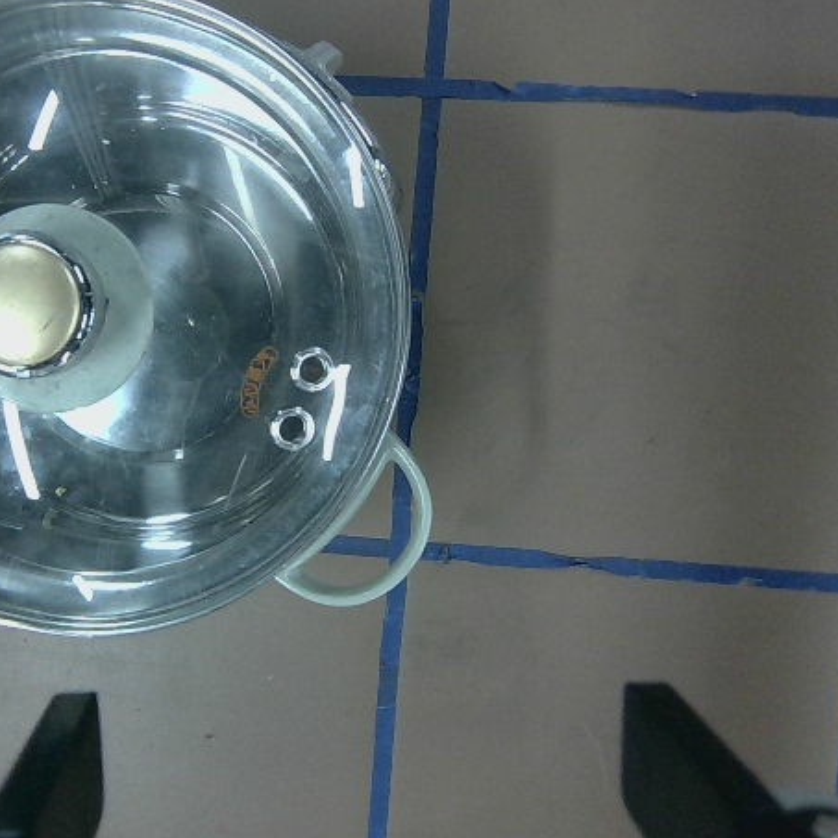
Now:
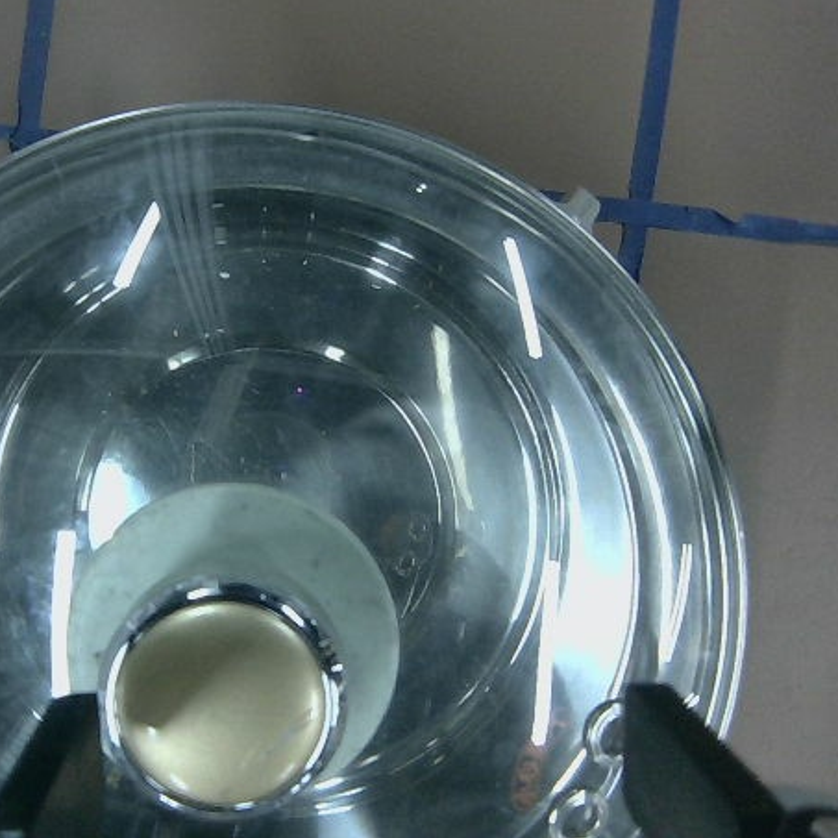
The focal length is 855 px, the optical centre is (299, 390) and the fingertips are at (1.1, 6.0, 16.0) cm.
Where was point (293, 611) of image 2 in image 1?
[69, 258]
